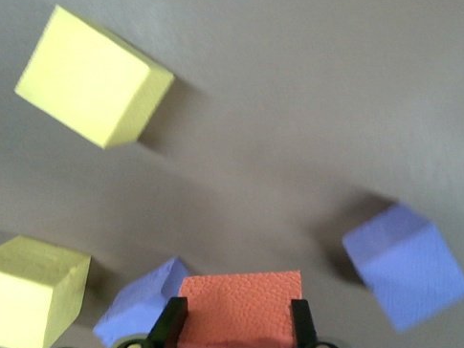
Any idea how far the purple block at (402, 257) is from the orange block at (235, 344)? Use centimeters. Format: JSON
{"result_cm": 15.4}
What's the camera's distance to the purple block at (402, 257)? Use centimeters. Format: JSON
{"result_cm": 25.1}
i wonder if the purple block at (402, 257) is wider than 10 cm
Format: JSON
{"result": false}
